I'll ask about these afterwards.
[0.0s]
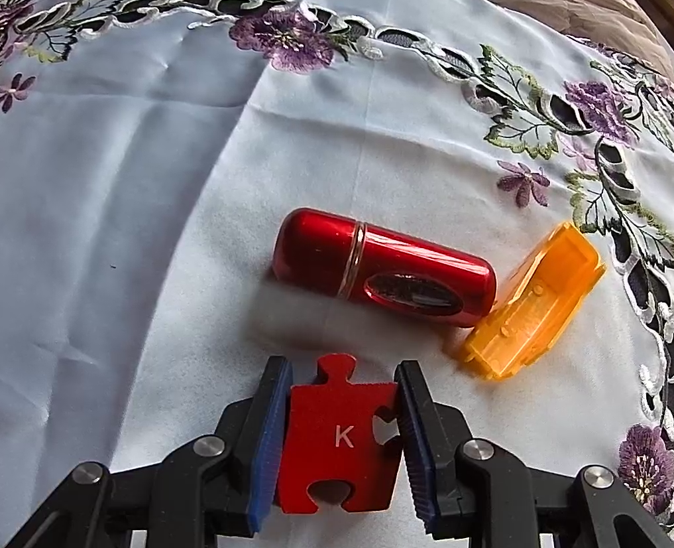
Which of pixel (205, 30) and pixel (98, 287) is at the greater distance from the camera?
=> Pixel (205, 30).
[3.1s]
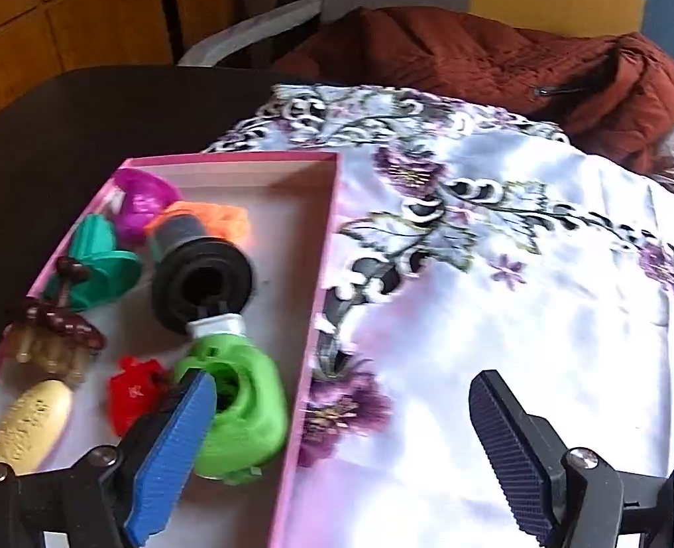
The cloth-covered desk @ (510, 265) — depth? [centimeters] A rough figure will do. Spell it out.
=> Twenty-five centimetres.
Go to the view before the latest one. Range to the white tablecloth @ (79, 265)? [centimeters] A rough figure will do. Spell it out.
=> Twelve centimetres.
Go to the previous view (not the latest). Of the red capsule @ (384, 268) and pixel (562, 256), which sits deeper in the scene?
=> Pixel (562, 256).
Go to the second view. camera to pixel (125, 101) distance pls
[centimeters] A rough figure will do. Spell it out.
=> Forty-seven centimetres.
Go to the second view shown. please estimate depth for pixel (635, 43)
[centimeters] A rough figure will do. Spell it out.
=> Forty-seven centimetres.
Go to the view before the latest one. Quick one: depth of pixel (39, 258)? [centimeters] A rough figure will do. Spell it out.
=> Twelve centimetres.
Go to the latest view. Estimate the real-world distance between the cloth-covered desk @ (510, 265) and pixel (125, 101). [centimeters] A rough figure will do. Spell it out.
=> Fifty-one centimetres.
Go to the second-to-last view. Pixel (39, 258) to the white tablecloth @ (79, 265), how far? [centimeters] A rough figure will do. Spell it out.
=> Two centimetres.
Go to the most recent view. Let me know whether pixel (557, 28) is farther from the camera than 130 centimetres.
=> Nope.
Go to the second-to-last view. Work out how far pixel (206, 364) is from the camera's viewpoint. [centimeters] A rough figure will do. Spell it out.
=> Twelve centimetres.
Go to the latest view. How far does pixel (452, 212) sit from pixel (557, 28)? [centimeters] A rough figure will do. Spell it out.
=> Sixty-eight centimetres.
